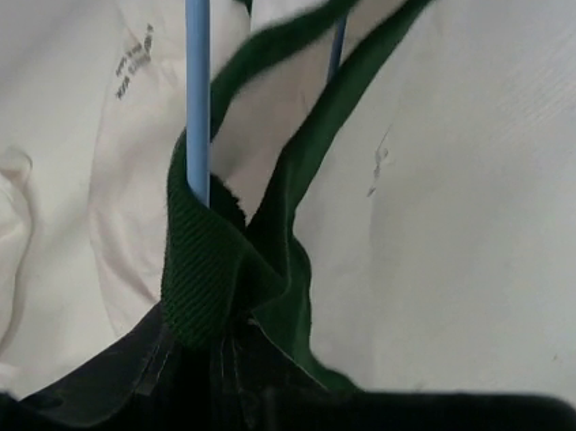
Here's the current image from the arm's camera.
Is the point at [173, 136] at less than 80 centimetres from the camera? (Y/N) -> Y.
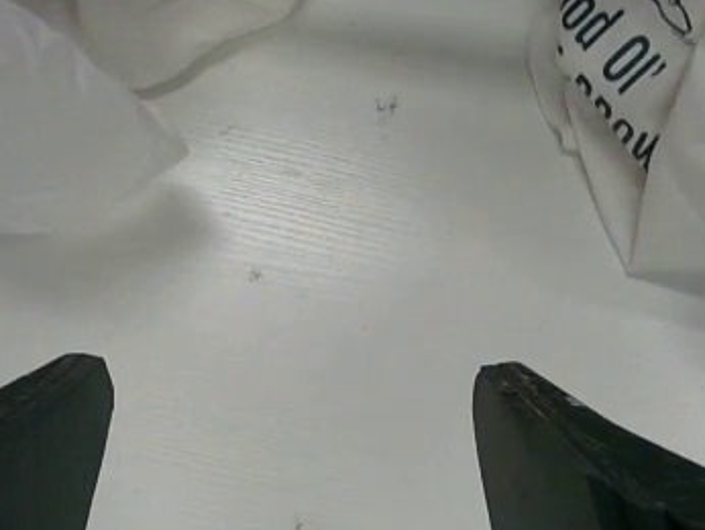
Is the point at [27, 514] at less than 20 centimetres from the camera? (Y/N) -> Y.
